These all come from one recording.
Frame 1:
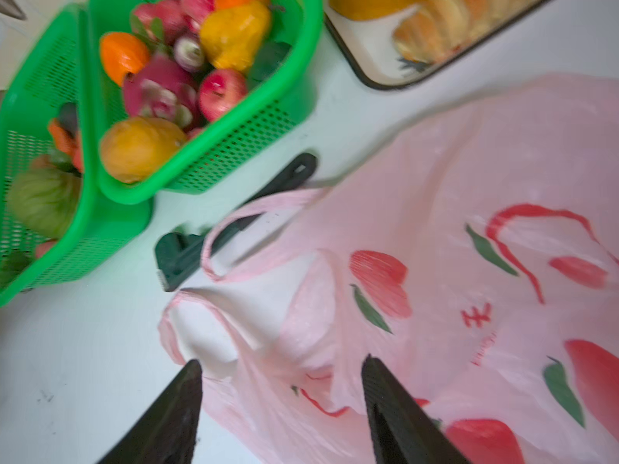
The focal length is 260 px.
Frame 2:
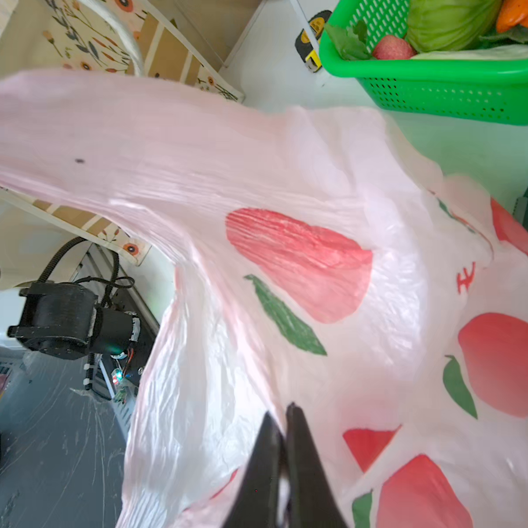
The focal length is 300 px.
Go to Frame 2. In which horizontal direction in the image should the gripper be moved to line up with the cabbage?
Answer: right
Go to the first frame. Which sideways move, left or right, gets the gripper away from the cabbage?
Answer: right
